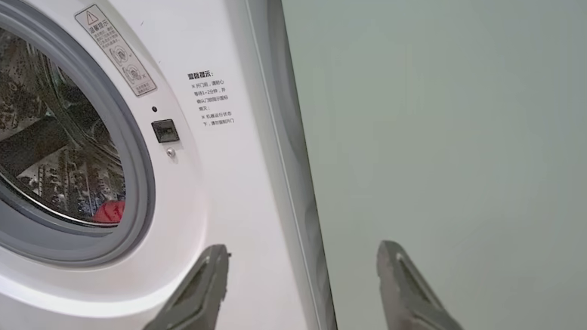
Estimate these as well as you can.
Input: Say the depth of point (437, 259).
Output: around 38.1 cm
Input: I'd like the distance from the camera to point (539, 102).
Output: around 29.4 cm
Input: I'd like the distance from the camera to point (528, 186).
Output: around 32.9 cm
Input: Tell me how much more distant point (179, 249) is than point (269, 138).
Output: around 10.0 cm
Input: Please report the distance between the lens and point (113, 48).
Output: around 33.2 cm
